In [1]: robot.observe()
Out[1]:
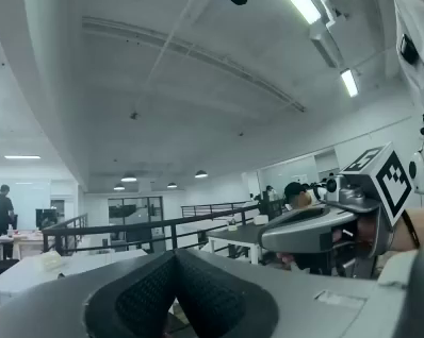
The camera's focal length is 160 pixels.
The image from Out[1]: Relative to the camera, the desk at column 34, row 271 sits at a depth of 0.6 meters.
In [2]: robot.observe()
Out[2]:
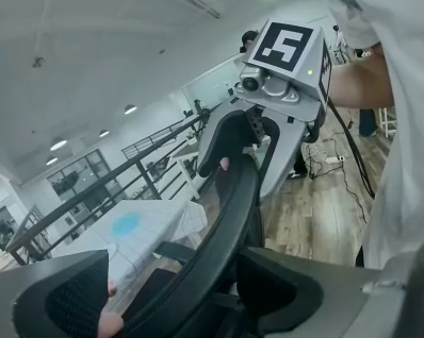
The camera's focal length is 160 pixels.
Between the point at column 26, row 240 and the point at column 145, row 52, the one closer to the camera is the point at column 26, row 240.
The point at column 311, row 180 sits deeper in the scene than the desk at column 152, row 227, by 1.0 meters.
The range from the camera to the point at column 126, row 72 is 3.7 meters.
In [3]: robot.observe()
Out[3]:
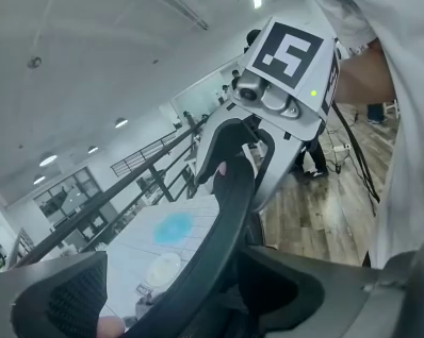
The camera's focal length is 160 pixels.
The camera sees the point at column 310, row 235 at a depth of 1.2 meters.
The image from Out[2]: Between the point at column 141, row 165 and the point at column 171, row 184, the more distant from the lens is the point at column 171, row 184.
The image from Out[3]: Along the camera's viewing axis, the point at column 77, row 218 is 0.9 meters out.
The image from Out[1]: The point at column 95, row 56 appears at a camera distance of 1.7 meters.
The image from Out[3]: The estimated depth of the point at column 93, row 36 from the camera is 1.8 meters.
